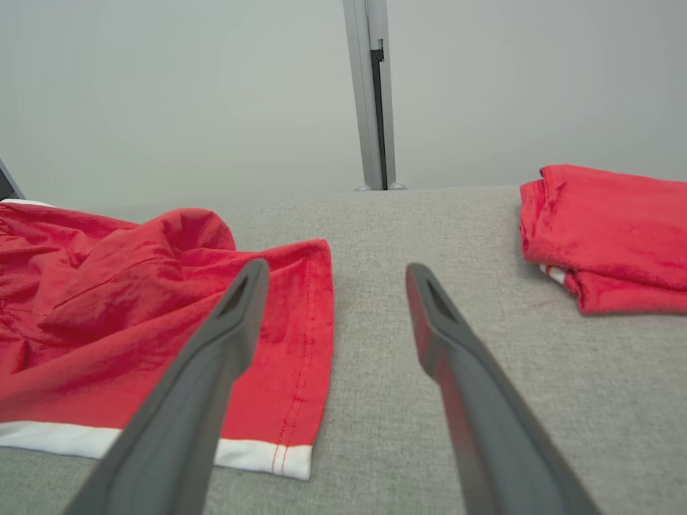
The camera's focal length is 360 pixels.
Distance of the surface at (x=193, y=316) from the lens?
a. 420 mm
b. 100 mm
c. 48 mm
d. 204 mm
d
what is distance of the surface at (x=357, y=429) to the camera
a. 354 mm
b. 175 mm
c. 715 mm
b
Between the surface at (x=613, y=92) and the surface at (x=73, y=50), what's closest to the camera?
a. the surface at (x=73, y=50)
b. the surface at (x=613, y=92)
b
